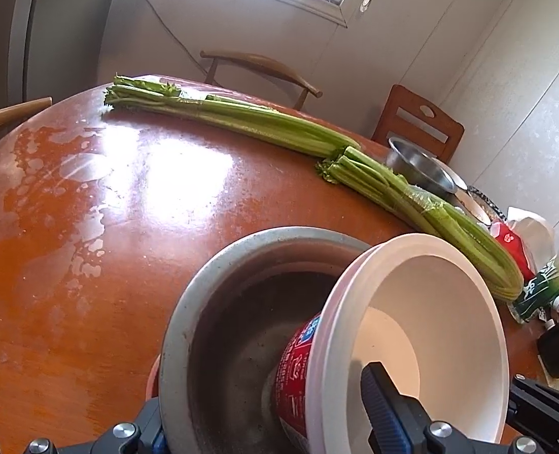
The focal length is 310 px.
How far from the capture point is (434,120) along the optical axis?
118.3cm

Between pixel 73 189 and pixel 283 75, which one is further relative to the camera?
pixel 283 75

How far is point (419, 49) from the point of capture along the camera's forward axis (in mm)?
1153

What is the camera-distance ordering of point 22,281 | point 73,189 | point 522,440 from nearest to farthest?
point 522,440 < point 22,281 < point 73,189

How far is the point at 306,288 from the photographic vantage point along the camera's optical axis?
0.134 metres

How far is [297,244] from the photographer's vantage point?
12.9cm

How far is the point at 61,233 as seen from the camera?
22.6cm

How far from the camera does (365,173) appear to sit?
0.462 metres

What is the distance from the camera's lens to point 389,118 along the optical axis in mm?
1141

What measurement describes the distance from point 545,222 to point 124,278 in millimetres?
686

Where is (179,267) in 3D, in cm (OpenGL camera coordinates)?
(-8.4, -3.2, -25.1)

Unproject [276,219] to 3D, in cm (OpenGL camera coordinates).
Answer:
(-0.3, 0.8, -34.7)

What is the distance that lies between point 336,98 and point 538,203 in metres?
0.932

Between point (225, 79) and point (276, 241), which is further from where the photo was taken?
point (225, 79)

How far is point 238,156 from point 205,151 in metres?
0.047

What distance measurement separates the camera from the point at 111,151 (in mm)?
330

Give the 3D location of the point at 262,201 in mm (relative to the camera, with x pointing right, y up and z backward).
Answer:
(-20, 30, -362)

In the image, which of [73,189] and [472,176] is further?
[472,176]

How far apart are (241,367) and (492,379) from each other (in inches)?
4.49

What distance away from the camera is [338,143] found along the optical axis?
0.493 metres

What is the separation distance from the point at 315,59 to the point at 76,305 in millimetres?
1281

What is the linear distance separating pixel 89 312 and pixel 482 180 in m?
1.349

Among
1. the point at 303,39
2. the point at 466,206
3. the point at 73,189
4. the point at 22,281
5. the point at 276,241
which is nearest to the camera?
the point at 276,241
